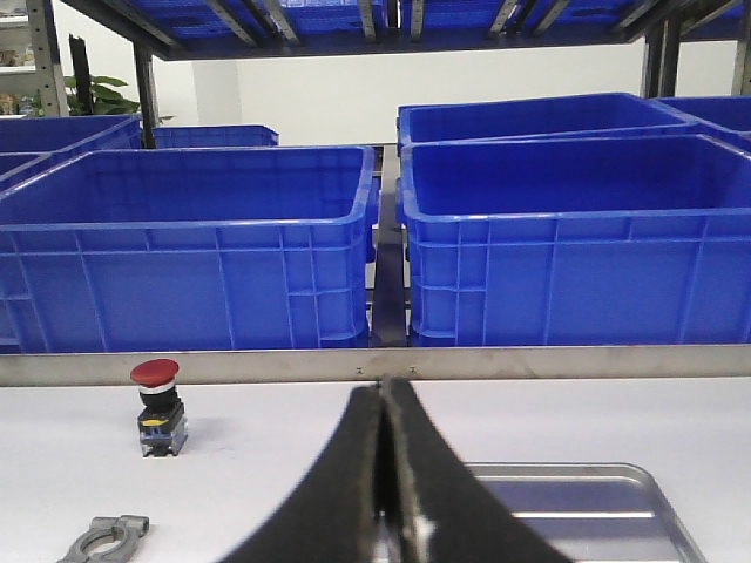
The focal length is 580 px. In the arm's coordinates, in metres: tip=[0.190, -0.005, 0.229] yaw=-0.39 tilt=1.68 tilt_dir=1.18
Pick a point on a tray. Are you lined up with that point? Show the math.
Tray: pixel (587, 506)
Spot straight below the gripper: below the image
Error right in the image ≈ 0.132 m
Error up in the image ≈ 0.255 m
Image right, in the arm's axes = (cos(yaw), sin(yaw)) = (cos(-0.39), sin(-0.39)) = (0.925, -0.380)
Image up, in the arm's axes = (-sin(yaw), cos(yaw)) = (0.380, 0.925)
Move = error right × image right + error up × image up = 0.132 × (0.925, -0.380) + 0.255 × (0.380, 0.925) = (0.219, 0.186) m
New position = tip + move = (0.190, -0.005) + (0.219, 0.186) = (0.409, 0.181) m
Distance to move = √(0.219² + 0.186²) = 0.287 m
Lined up (within 0.02 m)? 0.287 ≥ 0.02, so no
